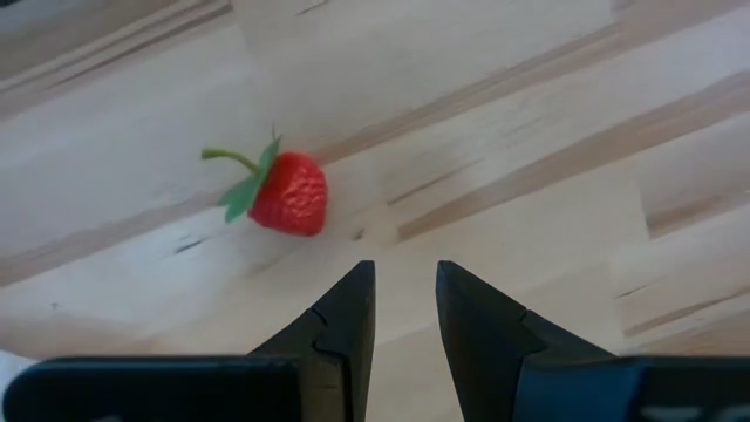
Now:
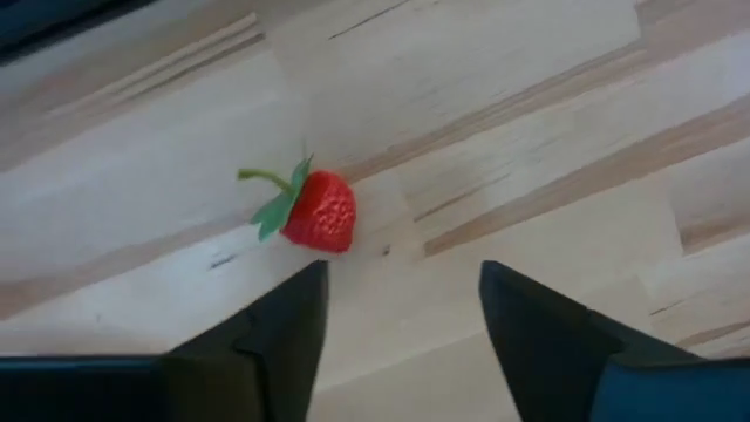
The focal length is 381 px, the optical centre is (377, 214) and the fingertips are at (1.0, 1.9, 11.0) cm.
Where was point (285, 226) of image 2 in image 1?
[252, 209]
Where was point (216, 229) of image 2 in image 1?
[181, 211]
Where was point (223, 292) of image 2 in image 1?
[192, 277]
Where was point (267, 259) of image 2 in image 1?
[237, 243]
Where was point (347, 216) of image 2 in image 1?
[318, 199]
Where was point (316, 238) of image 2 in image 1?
[286, 222]
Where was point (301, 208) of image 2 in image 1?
[269, 190]
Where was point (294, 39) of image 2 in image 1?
[262, 13]
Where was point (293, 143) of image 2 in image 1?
[261, 123]
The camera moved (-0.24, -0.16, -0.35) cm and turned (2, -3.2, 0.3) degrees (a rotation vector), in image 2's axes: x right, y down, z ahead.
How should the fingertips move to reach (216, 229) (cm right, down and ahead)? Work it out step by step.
Match in image 1: (181, 211)
Lens distortion: small
Corrected for the turn = (181, 211) rotated by (-2, 3.2, -0.3) degrees = (207, 225)
Parallax in x = 207 - 216 = -9 px, too small to triangulate
Depth by eye ~ 17.0 cm
Right of the camera = (x - centre x) * depth / focal length = (216 - 377) * 17.0 / 381 = -7.2 cm
Down from the camera = (y - centre y) * depth / focal length = (229 - 214) * 17.0 / 381 = 0.7 cm
Offset = (right, down, depth) - fingertips = (-7.2, 0.7, 17.0) - (1.0, 1.9, 11.0) = (-8.2, -1.2, 6.0) cm
Is that point where the fingertips would close? no
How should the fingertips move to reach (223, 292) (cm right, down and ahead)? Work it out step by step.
Match in image 1: (192, 277)
Lens distortion: small
Corrected for the turn = (192, 277) rotated by (-2, 3.2, -0.3) degrees = (217, 290)
Parallax in x = 217 - 223 = -6 px, too small to triangulate
Depth by eye ~ 17.5 cm
Right of the camera = (x - centre x) * depth / focal length = (223 - 377) * 17.5 / 381 = -7.1 cm
Down from the camera = (y - centre y) * depth / focal length = (292 - 214) * 17.5 / 381 = 3.6 cm
Offset = (right, down, depth) - fingertips = (-7.1, 3.6, 17.5) - (1.0, 1.9, 11.0) = (-8.1, 1.7, 6.5) cm
Is that point where the fingertips would close? no
